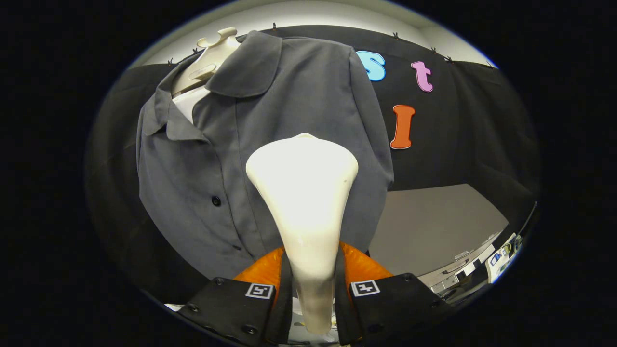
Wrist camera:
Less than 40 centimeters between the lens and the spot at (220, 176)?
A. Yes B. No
A

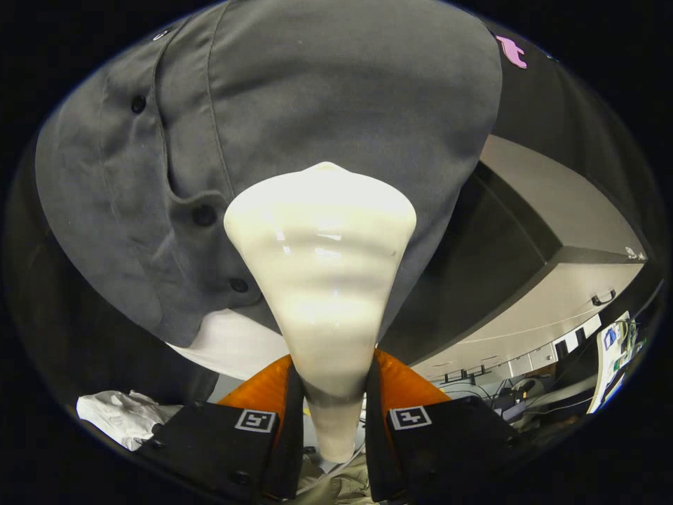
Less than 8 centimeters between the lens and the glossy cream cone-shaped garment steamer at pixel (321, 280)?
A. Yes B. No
B

